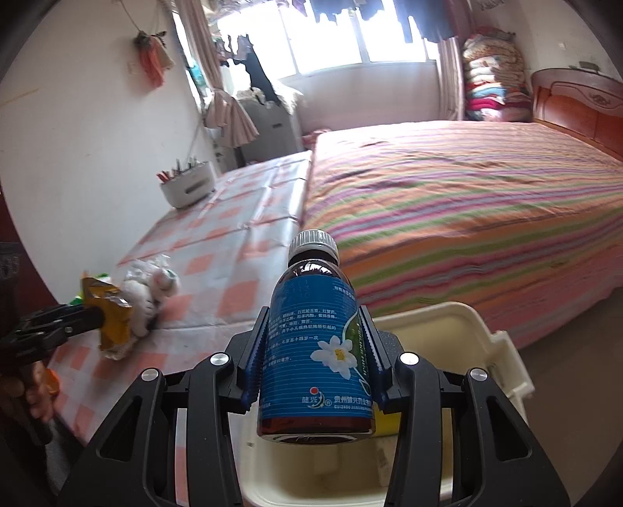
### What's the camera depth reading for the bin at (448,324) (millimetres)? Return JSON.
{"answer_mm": 201}

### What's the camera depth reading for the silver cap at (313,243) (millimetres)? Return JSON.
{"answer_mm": 134}

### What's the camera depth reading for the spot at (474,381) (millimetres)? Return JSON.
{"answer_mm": 58}

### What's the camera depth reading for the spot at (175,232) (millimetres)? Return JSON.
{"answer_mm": 595}

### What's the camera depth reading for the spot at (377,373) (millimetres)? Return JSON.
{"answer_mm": 73}

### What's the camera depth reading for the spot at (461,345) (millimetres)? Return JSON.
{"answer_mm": 193}

